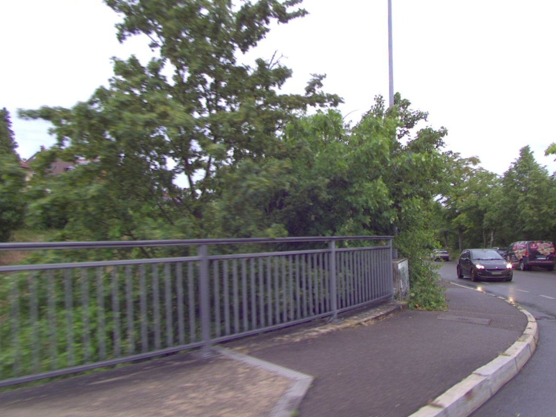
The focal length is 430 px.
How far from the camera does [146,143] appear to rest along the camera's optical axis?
7.30 m

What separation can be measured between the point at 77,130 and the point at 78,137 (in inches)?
9.1

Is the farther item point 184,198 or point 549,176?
point 549,176

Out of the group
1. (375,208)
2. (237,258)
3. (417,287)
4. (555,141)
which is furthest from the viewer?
(555,141)

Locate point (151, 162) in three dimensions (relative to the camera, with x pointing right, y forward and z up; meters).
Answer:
(-1.91, 6.59, 0.66)

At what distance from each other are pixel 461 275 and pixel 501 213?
16.5 meters

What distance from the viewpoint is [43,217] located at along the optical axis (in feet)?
18.2

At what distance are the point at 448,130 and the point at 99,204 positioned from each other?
936cm

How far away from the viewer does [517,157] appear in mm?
34461

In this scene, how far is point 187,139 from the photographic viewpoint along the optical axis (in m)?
6.44

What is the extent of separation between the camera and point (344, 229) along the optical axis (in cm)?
766

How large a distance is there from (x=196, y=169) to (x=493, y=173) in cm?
4259

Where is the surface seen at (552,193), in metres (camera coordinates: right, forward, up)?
(20.48, 31.92, 1.09)

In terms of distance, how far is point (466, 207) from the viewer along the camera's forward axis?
4282 centimetres

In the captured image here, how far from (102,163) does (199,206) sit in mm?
1573

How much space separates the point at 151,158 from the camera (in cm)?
675

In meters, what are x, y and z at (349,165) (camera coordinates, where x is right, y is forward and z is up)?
(1.29, 7.80, 0.74)

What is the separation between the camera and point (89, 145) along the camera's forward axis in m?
7.29

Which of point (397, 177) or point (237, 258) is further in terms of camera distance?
point (397, 177)

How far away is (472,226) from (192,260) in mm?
53256

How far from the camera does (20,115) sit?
5423 millimetres

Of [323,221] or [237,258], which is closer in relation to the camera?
[237,258]

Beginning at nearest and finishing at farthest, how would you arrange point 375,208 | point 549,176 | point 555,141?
1. point 375,208
2. point 555,141
3. point 549,176
